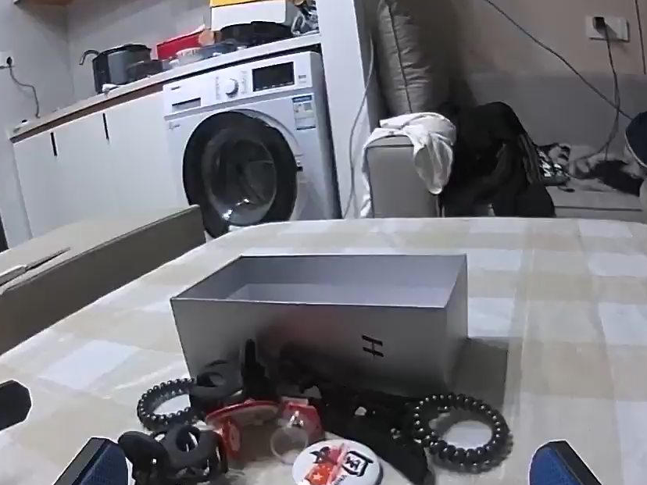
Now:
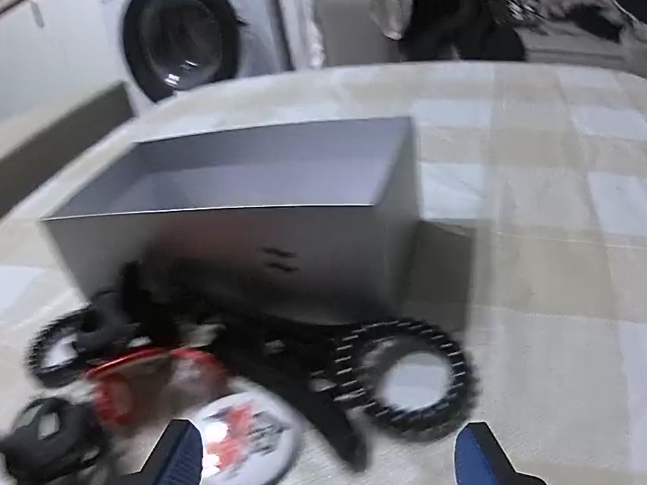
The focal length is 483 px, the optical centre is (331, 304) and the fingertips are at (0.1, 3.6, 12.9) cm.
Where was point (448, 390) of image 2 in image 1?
[490, 439]
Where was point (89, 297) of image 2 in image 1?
[201, 367]
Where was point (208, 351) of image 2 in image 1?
[313, 406]
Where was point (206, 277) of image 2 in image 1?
[311, 357]
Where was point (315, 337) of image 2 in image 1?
[393, 403]
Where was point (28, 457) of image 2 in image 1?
[166, 461]
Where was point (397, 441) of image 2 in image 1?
[453, 472]
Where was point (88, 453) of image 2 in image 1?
[204, 471]
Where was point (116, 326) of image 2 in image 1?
[236, 384]
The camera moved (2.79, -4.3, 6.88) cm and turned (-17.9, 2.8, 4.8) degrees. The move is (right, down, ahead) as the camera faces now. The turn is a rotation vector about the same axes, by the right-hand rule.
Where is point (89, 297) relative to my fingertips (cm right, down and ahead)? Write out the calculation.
Match in image 1: (201, 367)
Lens distortion: too large to triangulate
Depth by eye ≈ 25.4 cm
Right of the camera ≈ -14.0 cm
Down from the camera ≈ -0.4 cm
Offset = (right, down, depth) - fingertips = (-14.0, -0.4, 25.4) - (0.1, 3.6, 12.9) = (-14.1, -4.0, 12.5) cm
Between the fingers? no
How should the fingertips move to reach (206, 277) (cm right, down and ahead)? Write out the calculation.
Match in image 1: (311, 357)
Lens distortion: small
Corrected for the turn = (311, 357) rotated by (17.9, -2.8, -4.8) degrees = (285, 207)
Disparity in x = 285 - 206 = 79 px
Pixels from centre = 285 - 331 = -46 px
Depth = (focal length · move right - pixels from centre · move ahead) / disparity = (483 · 2.79 - (-46) · 6.88) / 79 = (1347.57 - (-316.48)) / 79 = 1664.05 / 79 = 21.1 cm
Right of the camera = (x - centre x) · depth / focal length = (206 - 331) · 21.1 / 483 = -5.5 cm
Down from the camera = (y - centre y) · depth / focal length = (277 - 304) · 21.1 / 483 = -1.2 cm
Offset = (right, down, depth) - fingertips = (-5.5, -1.2, 21.1) - (0.1, 3.6, 12.9) = (-5.6, -4.8, 8.2) cm
Between the fingers? no
